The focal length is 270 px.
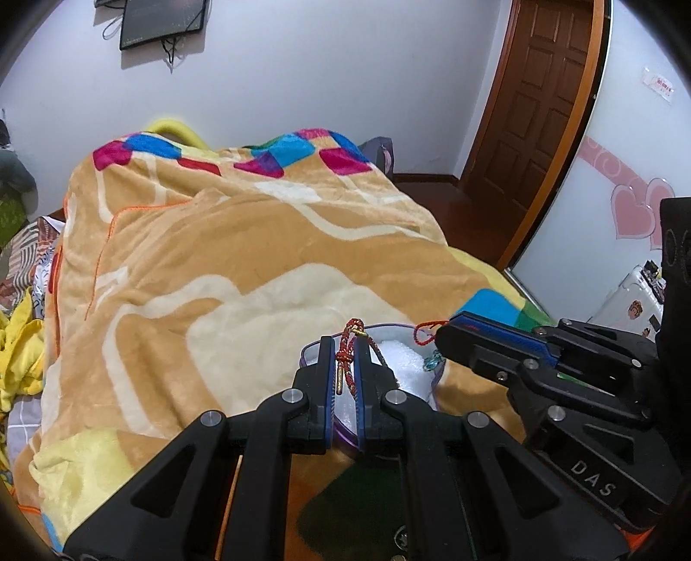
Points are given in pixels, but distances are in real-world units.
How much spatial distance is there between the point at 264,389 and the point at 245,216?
184 mm

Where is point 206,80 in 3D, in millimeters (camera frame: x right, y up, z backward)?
(-647, 915, -848)

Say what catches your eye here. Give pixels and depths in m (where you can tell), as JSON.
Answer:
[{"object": "tan blanket", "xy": [240, 260], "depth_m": 0.238}, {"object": "brown door", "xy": [531, 98], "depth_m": 1.134}, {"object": "thin red string", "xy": [425, 332]}, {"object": "small clear box", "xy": [425, 389]}, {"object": "red braided cord", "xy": [345, 360]}]

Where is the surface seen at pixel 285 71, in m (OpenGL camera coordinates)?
(-0.296, 1.013, -0.987)

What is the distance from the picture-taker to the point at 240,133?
1.140 metres

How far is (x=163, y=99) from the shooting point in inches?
31.56

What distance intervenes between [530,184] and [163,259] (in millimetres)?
1959

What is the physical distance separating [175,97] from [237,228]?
119.0 centimetres

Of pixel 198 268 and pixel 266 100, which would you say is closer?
pixel 198 268

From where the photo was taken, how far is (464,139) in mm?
1798

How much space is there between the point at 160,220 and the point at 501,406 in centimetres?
45.8

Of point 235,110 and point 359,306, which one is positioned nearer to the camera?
point 359,306

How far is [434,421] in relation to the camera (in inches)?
2.59

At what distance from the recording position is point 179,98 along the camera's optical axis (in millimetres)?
843

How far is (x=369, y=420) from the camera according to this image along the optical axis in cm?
7.2

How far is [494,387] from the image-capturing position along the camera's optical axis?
183 millimetres

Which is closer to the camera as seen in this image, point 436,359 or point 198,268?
point 436,359

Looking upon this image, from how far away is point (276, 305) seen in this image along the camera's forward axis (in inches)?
8.96
